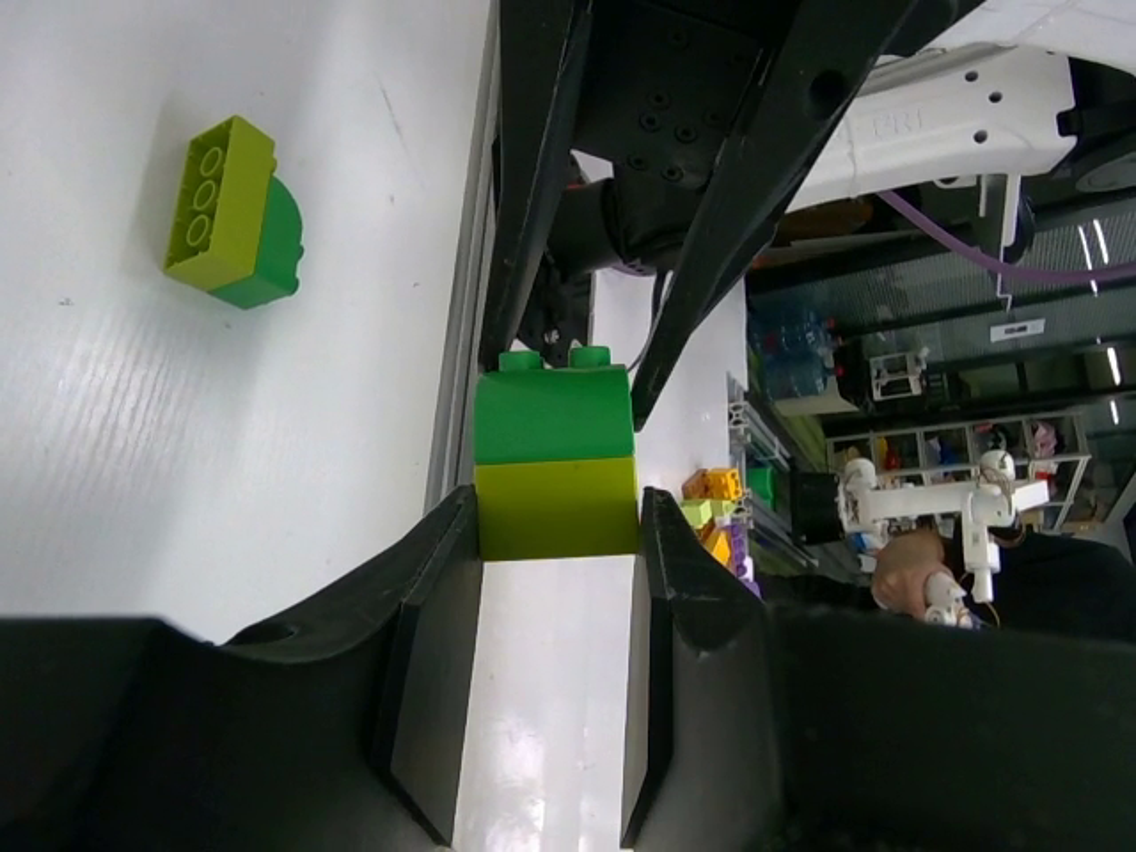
> When you look at this picture and think about how far things are from the camera, which would you say is nearer, the green brick seen at (535, 416) or the yellow-green brick seen at (222, 199)? Reply in plain English.
Comparing the green brick seen at (535, 416) with the yellow-green brick seen at (222, 199), the nearer to the camera is the green brick.
> Need the yellow-green brick seen at (222, 199)'s length. Reply in plain English.
The longest measurement of the yellow-green brick seen at (222, 199) is around 7.0 centimetres.
> How long is the green brick seen at (535, 416), measured along its longest visible side? Reply in plain English.
The true length of the green brick seen at (535, 416), not its pixel size, is 3.1 centimetres.
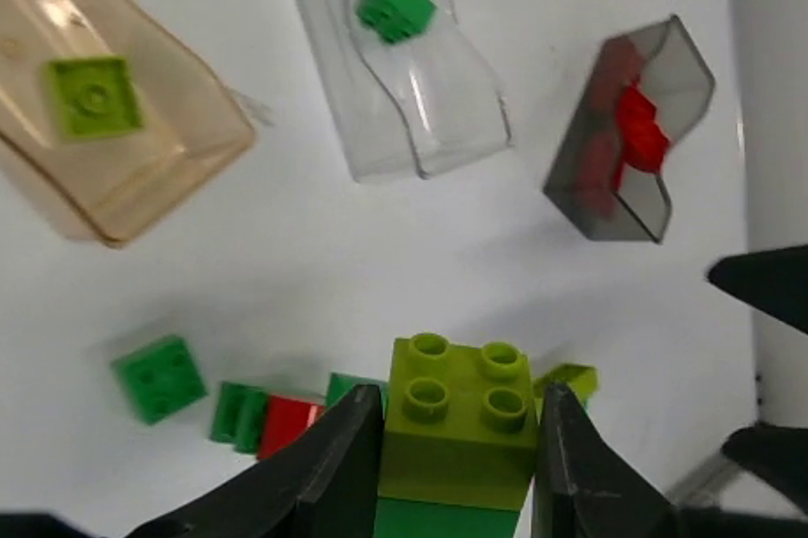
> When you look at this picture and think about how far things are from the camera, which would you say is nearer, the green lego seen at (157, 374) or the green brick seen at (459, 431)? Reply in plain English.
Comparing the green lego seen at (157, 374) with the green brick seen at (459, 431), the nearer to the camera is the green brick.
